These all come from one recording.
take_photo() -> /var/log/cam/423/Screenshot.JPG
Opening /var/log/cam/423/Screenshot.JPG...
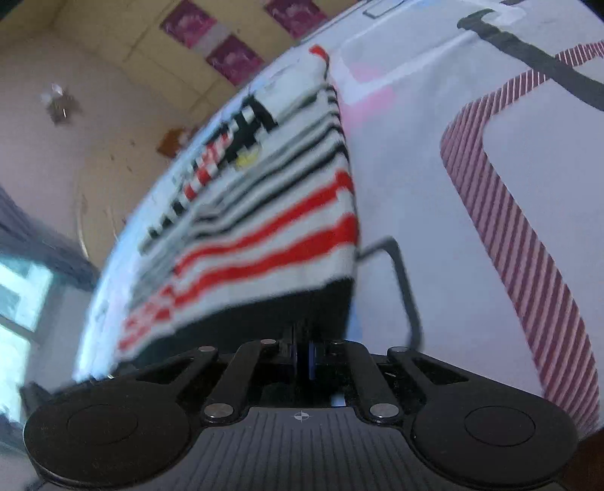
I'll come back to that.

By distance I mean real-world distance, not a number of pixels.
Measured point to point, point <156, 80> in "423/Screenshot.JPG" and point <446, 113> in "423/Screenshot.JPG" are 3034 millimeters apart.
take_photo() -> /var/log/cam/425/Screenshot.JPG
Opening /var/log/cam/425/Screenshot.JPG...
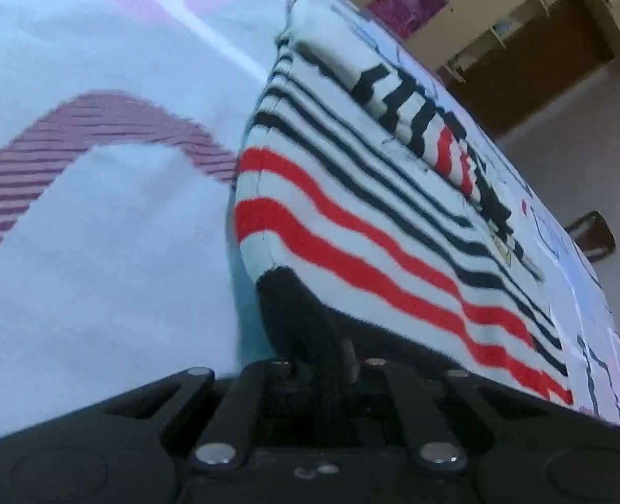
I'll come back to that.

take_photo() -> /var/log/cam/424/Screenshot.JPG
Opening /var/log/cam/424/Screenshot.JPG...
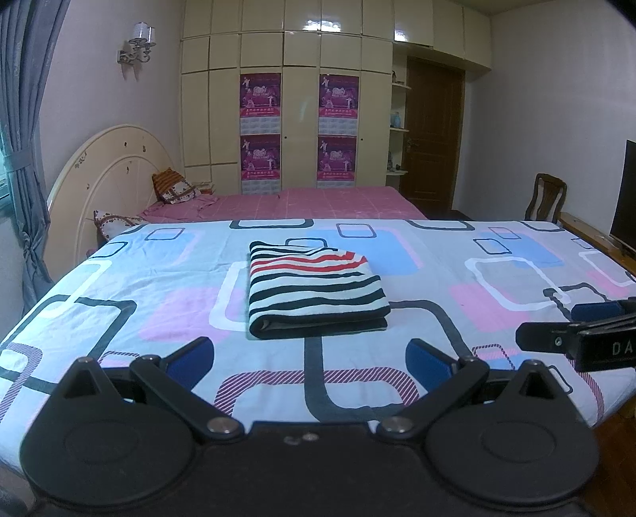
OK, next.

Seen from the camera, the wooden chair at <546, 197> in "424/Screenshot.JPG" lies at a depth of 2040 millimeters.
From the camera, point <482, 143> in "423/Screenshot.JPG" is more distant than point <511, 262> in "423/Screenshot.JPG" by 31 millimeters.
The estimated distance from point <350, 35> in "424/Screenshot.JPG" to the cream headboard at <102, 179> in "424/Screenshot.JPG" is 2535 millimeters.
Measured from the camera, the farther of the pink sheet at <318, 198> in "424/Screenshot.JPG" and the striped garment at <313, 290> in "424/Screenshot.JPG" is the pink sheet.
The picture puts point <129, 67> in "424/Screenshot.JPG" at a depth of 1295 millimeters.
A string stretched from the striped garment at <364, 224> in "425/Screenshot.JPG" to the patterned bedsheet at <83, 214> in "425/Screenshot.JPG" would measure 147 millimeters.
